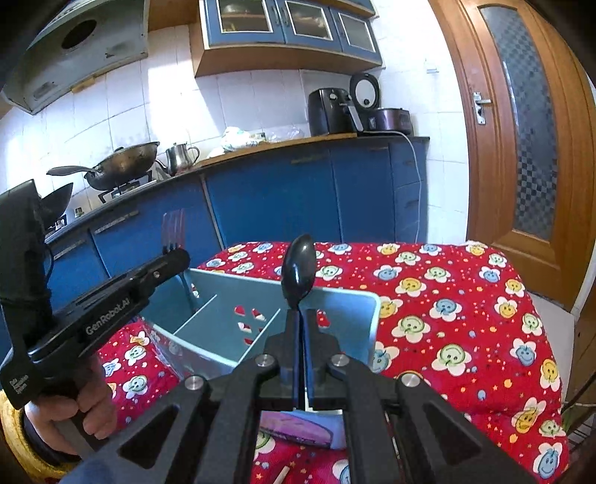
Suppose the kettle gets nudged to the left in the picture; would it end up more centred? -> no
Suppose the planner mirrors the frame horizontally. Which side, left or right, holds the kettle? -> right
